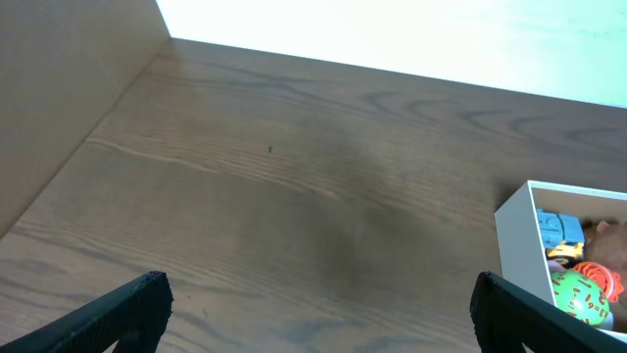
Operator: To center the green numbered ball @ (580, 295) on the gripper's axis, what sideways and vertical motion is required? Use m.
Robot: Right by 0.297 m and down by 0.202 m.
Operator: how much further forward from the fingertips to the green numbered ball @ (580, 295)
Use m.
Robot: 0.188 m.
